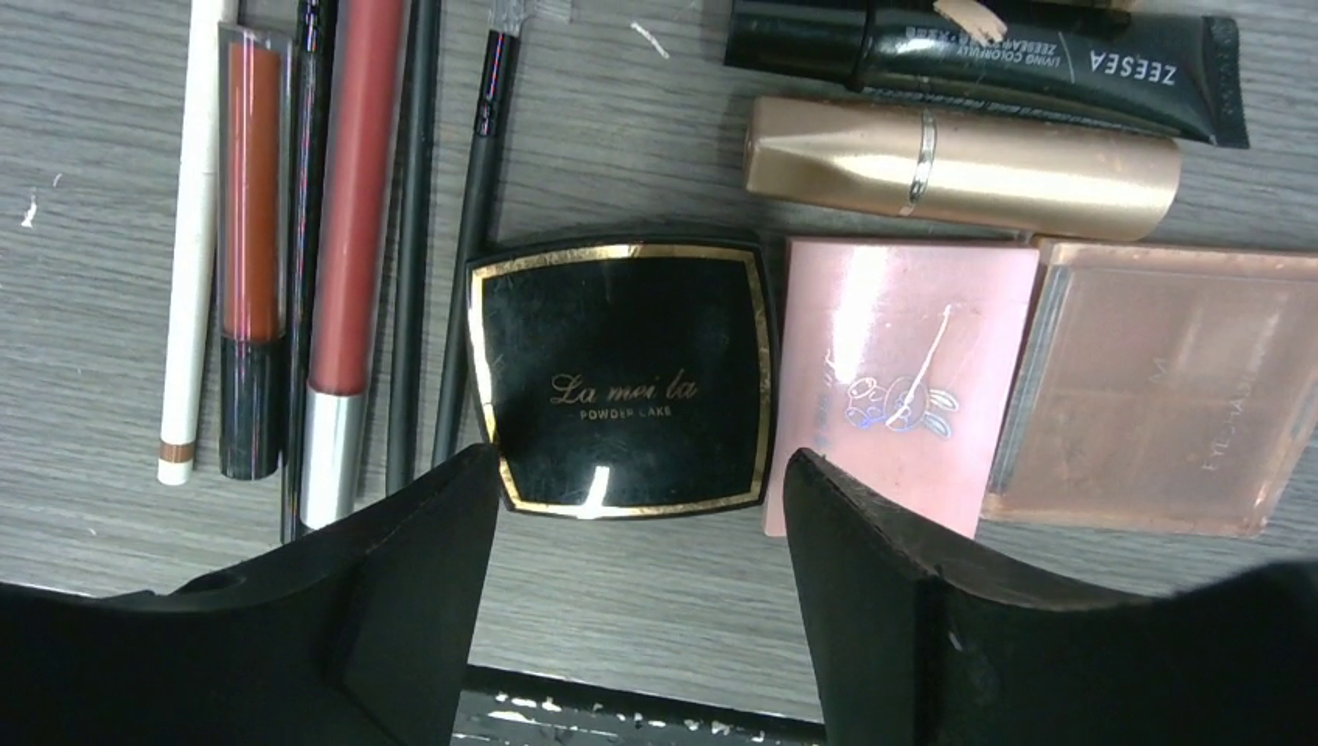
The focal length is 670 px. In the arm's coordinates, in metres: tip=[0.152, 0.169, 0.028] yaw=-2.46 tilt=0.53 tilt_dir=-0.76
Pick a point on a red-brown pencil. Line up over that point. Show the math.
Red-brown pencil: at (355, 233)
Spot straight below the gripper: (637, 460)
Gap right in the image ~ -0.063 m
Gap up in the image ~ 0.048 m
Image right, in the arm's axes = (cos(yaw), sin(yaw)) = (cos(-2.46), sin(-2.46)) = (-0.777, -0.630)
Image up, in the arm's axes = (-sin(yaw), cos(yaw)) = (0.630, -0.777)
Move = gap right * image right + gap up * image up = -0.063 * (-0.777, -0.630) + 0.048 * (0.630, -0.777) = (0.079, 0.002) m
Target = tip + move = (0.152, 0.169) + (0.079, 0.002) = (0.231, 0.171) m
Length of the move = sqrt(0.079**2 + 0.002**2) = 0.079 m
Lined up before moving (within 0.02 m)? 0.079 >= 0.02, so no
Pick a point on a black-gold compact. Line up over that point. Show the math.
Black-gold compact: at (622, 378)
Spot straight below the gripper: (637, 460)
Gap right in the image ~ -0.003 m
Gap up in the image ~ 0.020 m
Image right, in the arm's axes = (cos(yaw), sin(yaw)) = (cos(-2.46), sin(-2.46)) = (-0.777, -0.630)
Image up, in the arm's axes = (-sin(yaw), cos(yaw)) = (0.630, -0.777)
Move = gap right * image right + gap up * image up = -0.003 * (-0.777, -0.630) + 0.020 * (0.630, -0.777) = (0.015, -0.014) m
Target = tip + move = (0.152, 0.169) + (0.015, -0.014) = (0.167, 0.155) m
Length of the move = sqrt(0.015**2 + (-0.014)**2) = 0.021 m
Lined up before moving (within 0.02 m)? 0.021 >= 0.02, so no
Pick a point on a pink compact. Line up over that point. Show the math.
Pink compact: at (902, 381)
Spot straight below the gripper: (637, 460)
Gap right in the image ~ 0.058 m
Gap up in the image ~ 0.017 m
Image right, in the arm's axes = (cos(yaw), sin(yaw)) = (cos(-2.46), sin(-2.46)) = (-0.777, -0.630)
Image up, in the arm's axes = (-sin(yaw), cos(yaw)) = (0.630, -0.777)
Move = gap right * image right + gap up * image up = 0.058 * (-0.777, -0.630) + 0.017 * (0.630, -0.777) = (-0.034, -0.050) m
Target = tip + move = (0.152, 0.169) + (-0.034, -0.050) = (0.118, 0.119) m
Length of the move = sqrt((-0.034)**2 + (-0.050)**2) = 0.060 m
Lined up before moving (within 0.02 m)? 0.060 >= 0.02, so no
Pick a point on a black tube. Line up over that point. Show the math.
Black tube: at (1012, 53)
Spot straight below the gripper: (637, 460)
Gap right in the image ~ 0.067 m
Gap up in the image ~ 0.082 m
Image right, in the arm's axes = (cos(yaw), sin(yaw)) = (cos(-2.46), sin(-2.46)) = (-0.777, -0.630)
Image up, in the arm's axes = (-sin(yaw), cos(yaw)) = (0.630, -0.777)
Move = gap right * image right + gap up * image up = 0.067 * (-0.777, -0.630) + 0.082 * (0.630, -0.777) = (0.000, -0.106) m
Target = tip + move = (0.152, 0.169) + (0.000, -0.106) = (0.152, 0.063) m
Length of the move = sqrt(0.000**2 + (-0.106)**2) = 0.106 m
Lined up before moving (within 0.02 m)? 0.106 >= 0.02, so no
